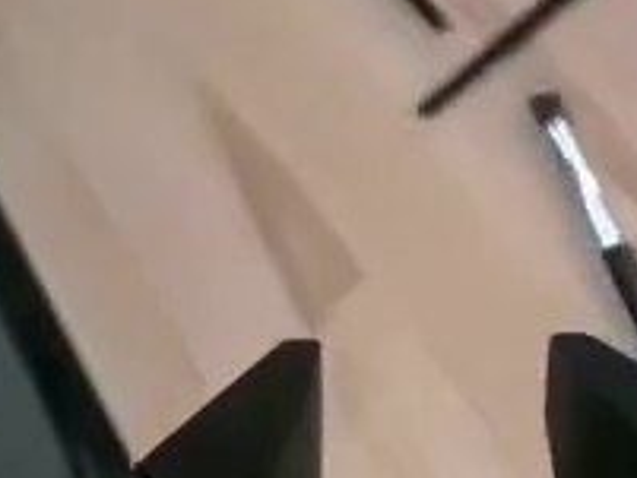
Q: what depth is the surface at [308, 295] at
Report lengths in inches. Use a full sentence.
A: Measured from the camera, the surface at [308, 295] is 14.1 in away.
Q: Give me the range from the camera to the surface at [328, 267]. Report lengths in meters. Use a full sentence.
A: The z-distance from the camera to the surface at [328, 267] is 0.354 m.
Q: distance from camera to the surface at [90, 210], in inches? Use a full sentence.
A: The camera is separated from the surface at [90, 210] by 17.1 in.
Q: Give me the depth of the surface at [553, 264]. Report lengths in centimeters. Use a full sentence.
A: Measured from the camera, the surface at [553, 264] is 30.1 cm away.
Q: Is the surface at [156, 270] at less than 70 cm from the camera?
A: yes
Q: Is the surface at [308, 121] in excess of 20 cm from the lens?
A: yes
